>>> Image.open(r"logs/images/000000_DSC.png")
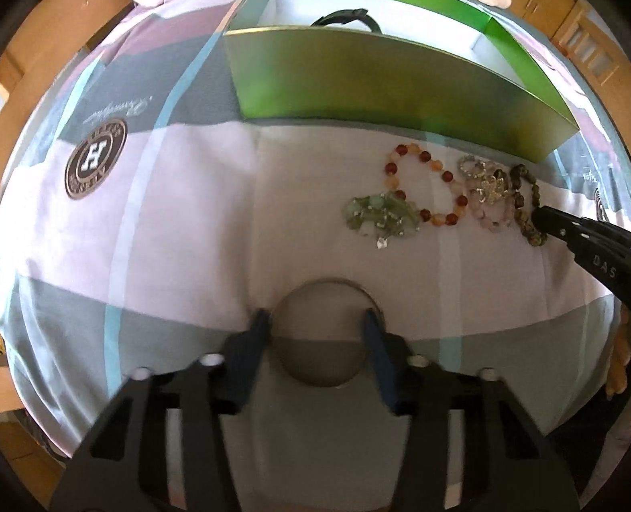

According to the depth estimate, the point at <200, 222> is thirteen centimetres from the camera.
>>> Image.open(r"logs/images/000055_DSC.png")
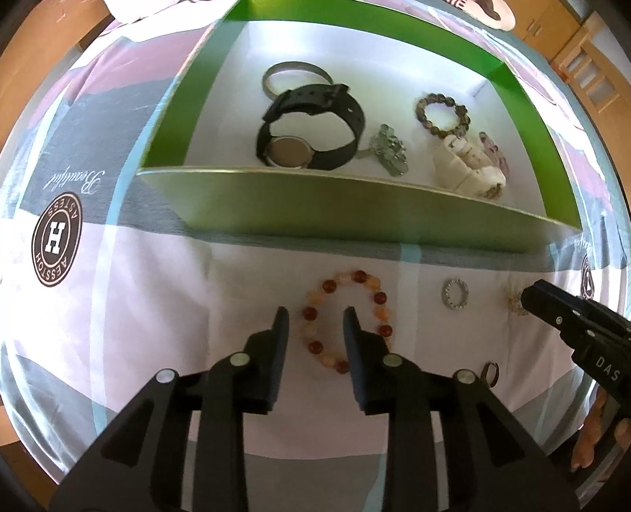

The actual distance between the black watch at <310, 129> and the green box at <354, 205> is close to ten centimetres.
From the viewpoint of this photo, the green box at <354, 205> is ten centimetres away.
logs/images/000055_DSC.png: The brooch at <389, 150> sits sixteen centimetres from the camera.
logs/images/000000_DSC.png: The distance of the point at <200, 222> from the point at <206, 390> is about ten centimetres.
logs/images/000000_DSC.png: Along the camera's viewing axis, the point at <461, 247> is fourteen centimetres out.
